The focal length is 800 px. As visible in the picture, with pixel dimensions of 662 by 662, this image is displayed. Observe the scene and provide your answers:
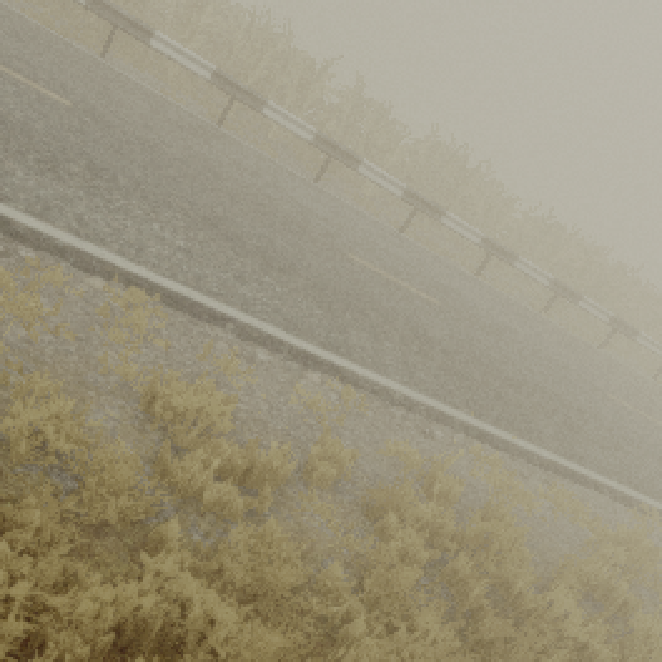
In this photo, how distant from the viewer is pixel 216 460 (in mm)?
6303

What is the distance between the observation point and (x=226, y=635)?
519 centimetres

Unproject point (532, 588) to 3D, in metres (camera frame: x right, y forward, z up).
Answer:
(1.90, 7.16, -2.44)

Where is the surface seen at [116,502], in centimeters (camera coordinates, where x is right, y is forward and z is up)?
(-140, 584, -121)

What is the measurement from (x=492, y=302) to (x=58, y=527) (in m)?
12.1

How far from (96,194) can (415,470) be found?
463 cm

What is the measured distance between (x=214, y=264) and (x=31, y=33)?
589 centimetres

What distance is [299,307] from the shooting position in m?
10.3

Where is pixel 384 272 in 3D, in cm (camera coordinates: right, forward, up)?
(97, 1342, 91)

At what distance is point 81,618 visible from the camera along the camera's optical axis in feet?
15.2

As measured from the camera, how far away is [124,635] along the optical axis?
5096mm

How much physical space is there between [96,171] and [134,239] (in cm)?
135

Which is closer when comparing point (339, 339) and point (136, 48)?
point (339, 339)

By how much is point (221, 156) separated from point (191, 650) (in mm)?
9872

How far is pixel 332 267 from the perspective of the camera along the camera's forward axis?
12170 millimetres

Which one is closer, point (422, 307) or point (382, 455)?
point (382, 455)

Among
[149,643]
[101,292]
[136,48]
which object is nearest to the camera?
[149,643]

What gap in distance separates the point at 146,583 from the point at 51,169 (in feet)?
19.8

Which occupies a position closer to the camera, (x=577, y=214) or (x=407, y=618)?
(x=407, y=618)

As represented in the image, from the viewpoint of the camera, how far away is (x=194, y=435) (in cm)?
660

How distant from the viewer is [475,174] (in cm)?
2003

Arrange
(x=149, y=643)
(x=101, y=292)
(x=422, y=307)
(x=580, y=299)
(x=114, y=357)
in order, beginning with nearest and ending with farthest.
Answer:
(x=149, y=643) < (x=114, y=357) < (x=101, y=292) < (x=422, y=307) < (x=580, y=299)

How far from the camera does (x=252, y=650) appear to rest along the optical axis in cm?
480
